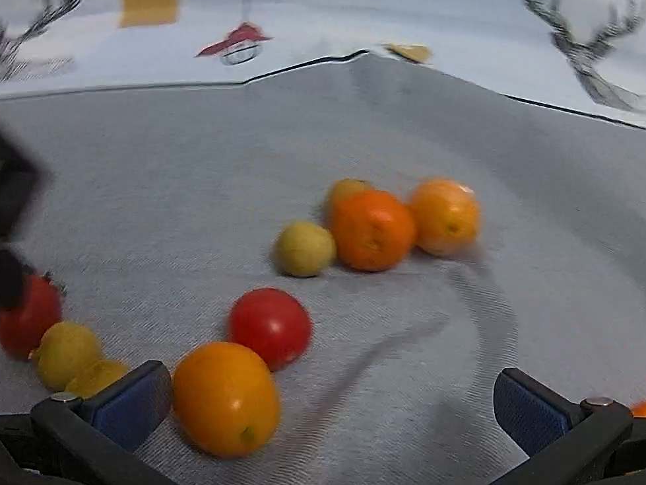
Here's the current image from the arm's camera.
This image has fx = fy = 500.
Q1. From the camera's view, would pushing the round tomato at (x=271, y=327) on its right side make it slide toward the stemmed tomato at (x=28, y=319)?
A1. Yes

Q2. Suppose the camera were aimed squarely at the round tomato at (x=271, y=327). Which way, right or left, should it pan to center the stemmed tomato at (x=28, y=319)?
A2. Left

Q3. To tow the large orange at (x=226, y=408) toward the nearer side edge of the picture, do you pull it right?
A3. No

Q4. Suppose a sound pulse were emitted from the camera. Which would it hit later, the large orange at (x=226, y=408) or the pale yellow fruit at (x=305, y=249)?
A4. The pale yellow fruit

